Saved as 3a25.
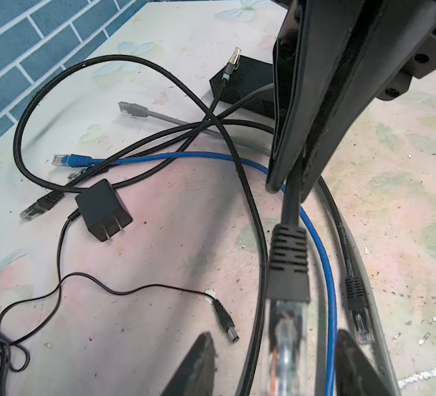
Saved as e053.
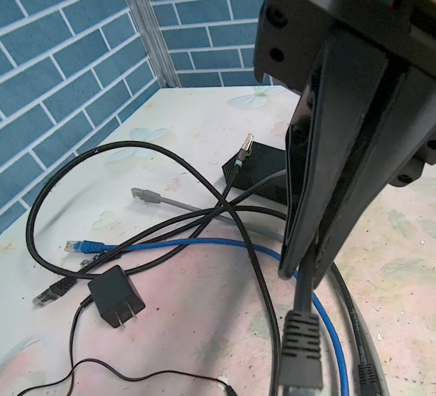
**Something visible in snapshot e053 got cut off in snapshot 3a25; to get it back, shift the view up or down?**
Up.

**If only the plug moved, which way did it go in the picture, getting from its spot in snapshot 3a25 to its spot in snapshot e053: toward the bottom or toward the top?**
Toward the bottom.

